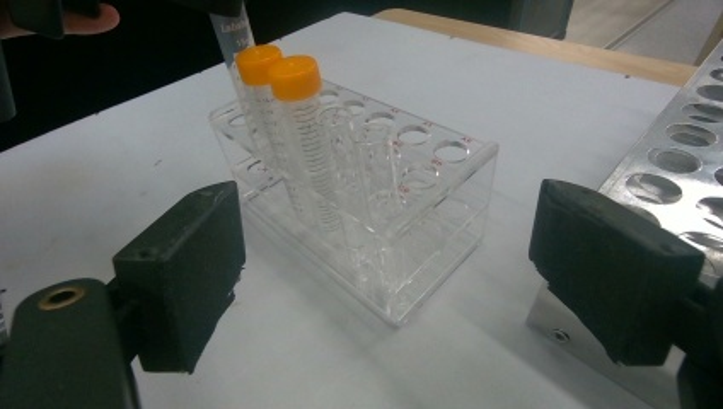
- Set the gripper width for the orange-capped tube at (294, 77): how wide is it? Measure in centimeters.
- 1.9 cm.
